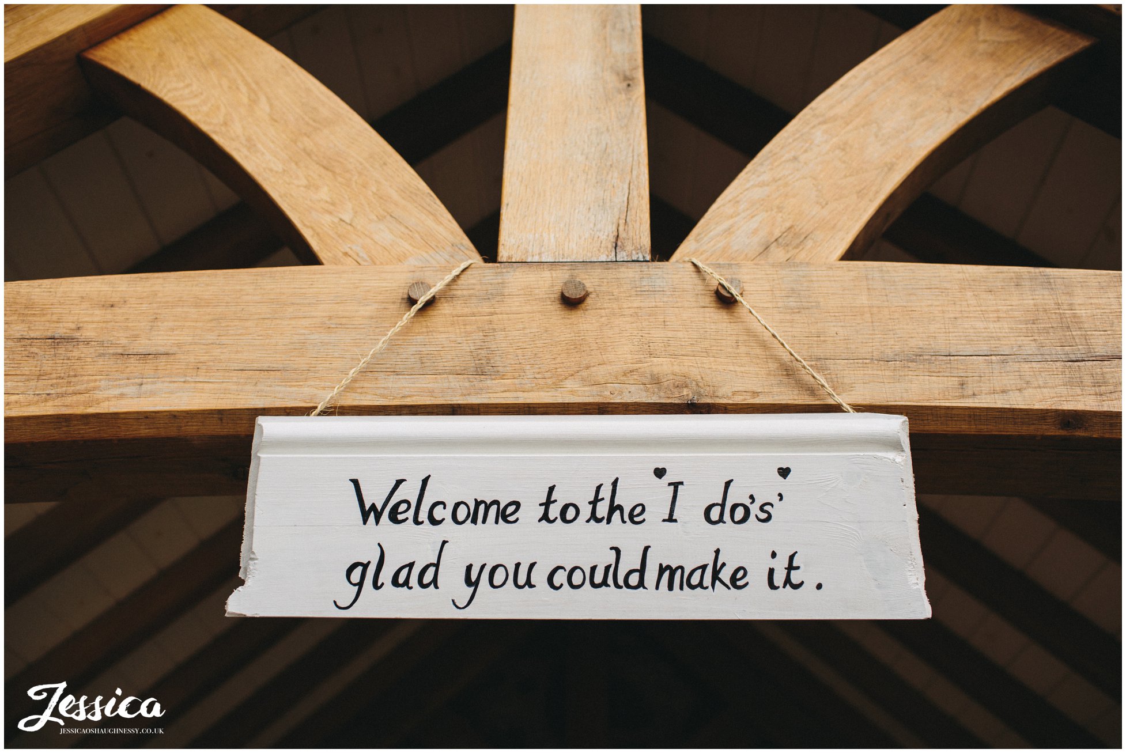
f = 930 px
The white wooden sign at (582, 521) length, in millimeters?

638 mm

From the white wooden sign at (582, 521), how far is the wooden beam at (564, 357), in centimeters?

21.0 cm

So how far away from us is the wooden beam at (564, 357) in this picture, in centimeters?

102.8 cm

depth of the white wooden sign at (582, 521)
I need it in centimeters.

89.5 cm

